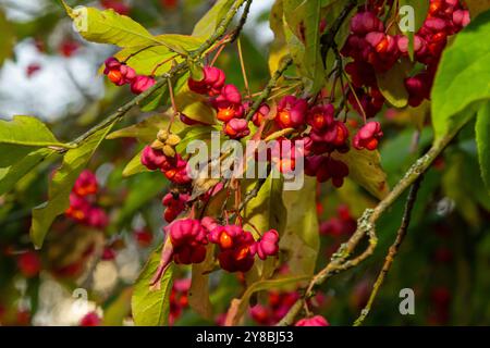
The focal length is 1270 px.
* **spatial distance the clustered fruit at pixel 225,243 to the thin stem at pixel 371,222:** 7.7 cm
* **the spot at pixel 142,40 depth (from camera):** 44.0 cm
* **measured depth of the sunlit leaf at pixel 63,185:** 45.2 cm
* **spatial distance the spot at pixel 142,40 to the sunlit leaf at pixel 63,185:** 5.9 cm
* **the thin stem at pixel 371,222 distance from viewpoint:** 48.0 cm
